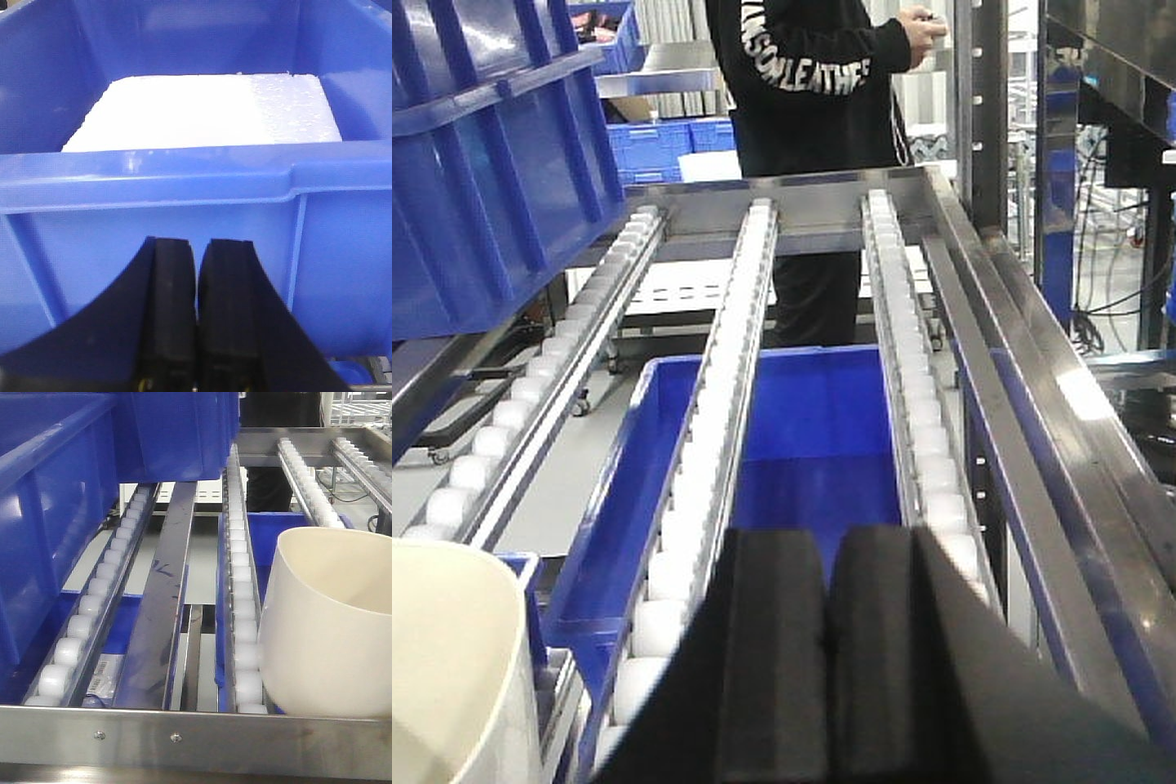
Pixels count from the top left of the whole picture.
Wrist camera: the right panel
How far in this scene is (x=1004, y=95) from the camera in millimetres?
849

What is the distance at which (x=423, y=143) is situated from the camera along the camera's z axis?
22.55 inches

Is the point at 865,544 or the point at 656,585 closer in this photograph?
the point at 865,544

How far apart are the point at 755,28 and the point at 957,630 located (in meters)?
1.367

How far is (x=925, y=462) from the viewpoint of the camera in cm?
48.3

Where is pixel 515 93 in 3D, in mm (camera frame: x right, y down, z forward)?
(-215, -240, 657)

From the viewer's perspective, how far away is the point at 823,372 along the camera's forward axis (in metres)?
1.039

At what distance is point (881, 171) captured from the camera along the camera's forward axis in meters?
0.967

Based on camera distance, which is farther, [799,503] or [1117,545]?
[799,503]

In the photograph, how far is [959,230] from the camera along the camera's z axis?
32.46 inches

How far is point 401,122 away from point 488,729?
464 millimetres

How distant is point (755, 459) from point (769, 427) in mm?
54

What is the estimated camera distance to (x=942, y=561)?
102 mm

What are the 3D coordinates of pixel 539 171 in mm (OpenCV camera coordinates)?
(-216, -196, 726)

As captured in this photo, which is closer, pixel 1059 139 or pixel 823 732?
pixel 823 732

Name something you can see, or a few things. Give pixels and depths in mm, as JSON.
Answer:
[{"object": "person", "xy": [796, 84], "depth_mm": 1341}]

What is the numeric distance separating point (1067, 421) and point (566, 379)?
0.390 m

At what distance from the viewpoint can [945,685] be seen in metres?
0.080
